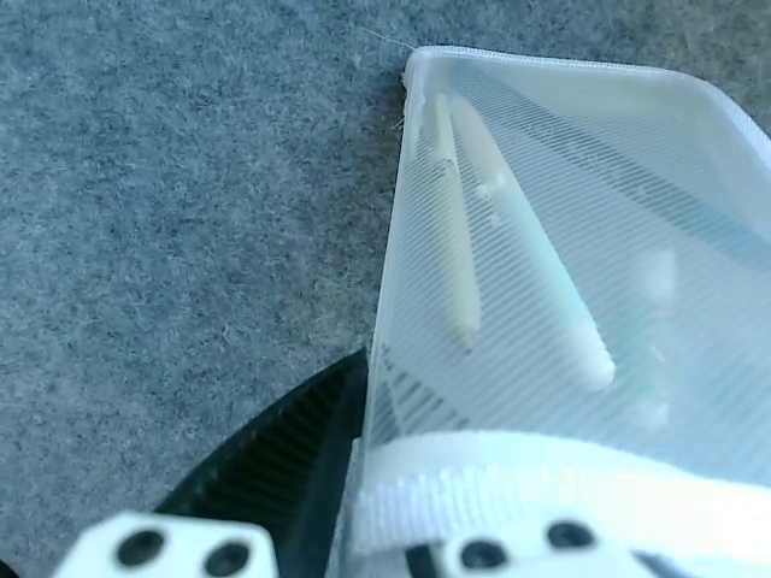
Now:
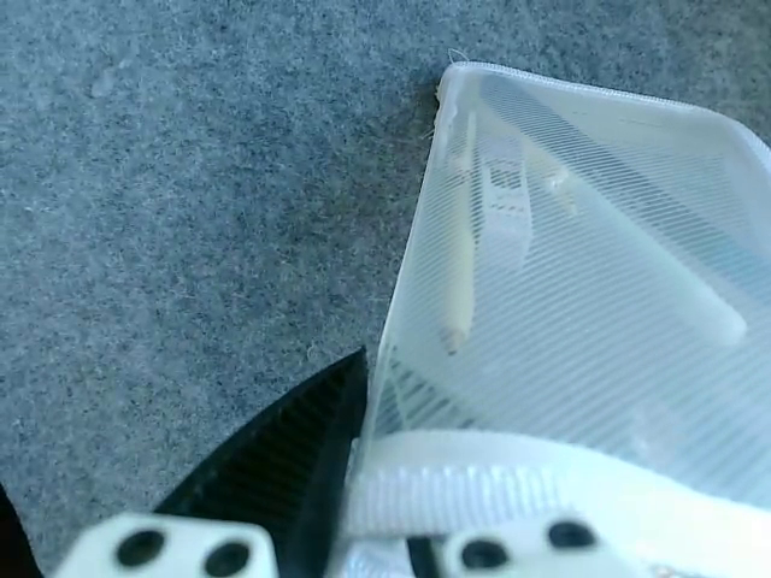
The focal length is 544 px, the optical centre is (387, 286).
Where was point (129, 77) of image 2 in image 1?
out of view
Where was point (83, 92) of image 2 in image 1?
out of view
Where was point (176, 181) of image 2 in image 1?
[37, 211]
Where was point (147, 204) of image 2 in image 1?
[19, 243]
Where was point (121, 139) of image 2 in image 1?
out of view
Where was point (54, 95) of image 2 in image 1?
out of view
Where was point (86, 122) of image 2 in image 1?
out of view
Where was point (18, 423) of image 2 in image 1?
out of view
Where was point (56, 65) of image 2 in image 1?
out of view
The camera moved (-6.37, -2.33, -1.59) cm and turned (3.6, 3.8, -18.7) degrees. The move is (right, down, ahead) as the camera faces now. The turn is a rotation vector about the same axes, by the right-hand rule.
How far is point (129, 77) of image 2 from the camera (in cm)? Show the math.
In image 1: out of view, so can't triangulate
Estimated depth ≈ 26.8 cm
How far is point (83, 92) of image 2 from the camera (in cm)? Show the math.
In image 1: out of view, so can't triangulate
Estimated depth ≈ 26.5 cm
